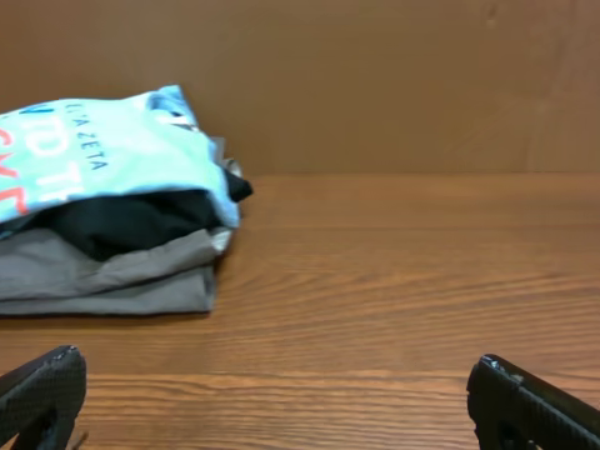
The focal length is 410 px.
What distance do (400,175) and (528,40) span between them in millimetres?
234

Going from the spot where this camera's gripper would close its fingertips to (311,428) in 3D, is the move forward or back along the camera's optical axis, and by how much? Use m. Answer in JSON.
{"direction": "forward", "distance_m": 0.165}

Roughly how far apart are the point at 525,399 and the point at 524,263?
394 millimetres

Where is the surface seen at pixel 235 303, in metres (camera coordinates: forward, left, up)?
(0.363, 0.058, -0.070)

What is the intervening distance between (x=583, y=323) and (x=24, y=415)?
0.402 meters

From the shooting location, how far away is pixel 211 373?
0.295m

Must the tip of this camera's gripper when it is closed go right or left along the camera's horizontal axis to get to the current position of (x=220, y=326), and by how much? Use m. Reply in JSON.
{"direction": "left", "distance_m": 0.061}

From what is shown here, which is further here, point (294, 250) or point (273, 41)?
point (273, 41)

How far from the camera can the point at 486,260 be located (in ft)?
1.400

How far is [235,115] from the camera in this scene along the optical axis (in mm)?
566

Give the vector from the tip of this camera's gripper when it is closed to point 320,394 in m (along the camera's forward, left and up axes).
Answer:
(0.187, -0.019, -0.083)

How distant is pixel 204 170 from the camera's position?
1.250 feet

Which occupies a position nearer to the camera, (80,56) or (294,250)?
(294,250)

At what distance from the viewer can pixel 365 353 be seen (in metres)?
0.316

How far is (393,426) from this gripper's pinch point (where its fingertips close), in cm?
20.3

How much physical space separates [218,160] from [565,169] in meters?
0.527

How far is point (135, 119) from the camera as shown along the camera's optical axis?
0.404 meters

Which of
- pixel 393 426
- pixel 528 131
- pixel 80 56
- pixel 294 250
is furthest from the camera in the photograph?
pixel 528 131

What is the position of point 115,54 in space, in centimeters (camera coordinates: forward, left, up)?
(51.4, 24.0, 22.2)

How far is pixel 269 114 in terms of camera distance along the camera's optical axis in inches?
22.34

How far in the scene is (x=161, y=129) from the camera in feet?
1.344

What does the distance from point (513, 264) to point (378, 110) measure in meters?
0.273

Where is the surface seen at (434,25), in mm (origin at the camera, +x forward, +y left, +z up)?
(521, -169, 253)

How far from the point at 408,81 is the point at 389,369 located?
400mm

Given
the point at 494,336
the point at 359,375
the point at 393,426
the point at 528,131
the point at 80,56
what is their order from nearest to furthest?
the point at 393,426 < the point at 359,375 < the point at 494,336 < the point at 80,56 < the point at 528,131

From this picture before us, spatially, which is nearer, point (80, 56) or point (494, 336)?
point (494, 336)

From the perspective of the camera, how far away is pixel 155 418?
262mm
